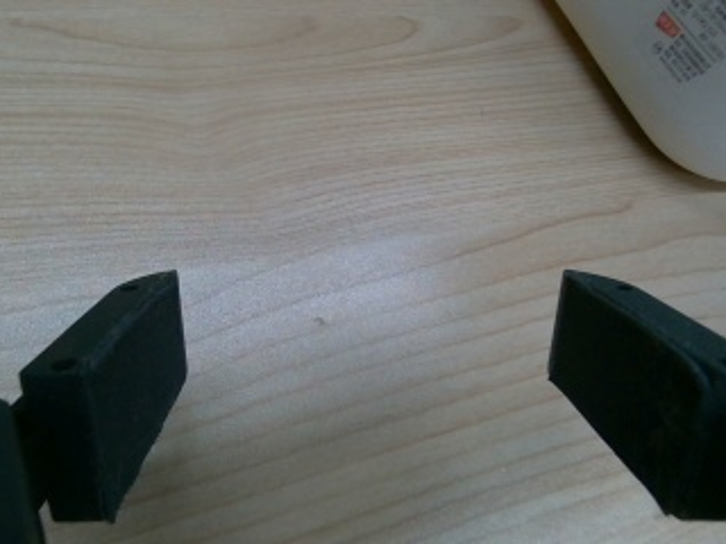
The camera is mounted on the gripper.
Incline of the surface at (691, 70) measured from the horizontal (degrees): 86
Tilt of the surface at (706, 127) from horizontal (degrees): 88
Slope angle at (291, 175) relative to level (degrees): 0
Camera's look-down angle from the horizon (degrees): 59
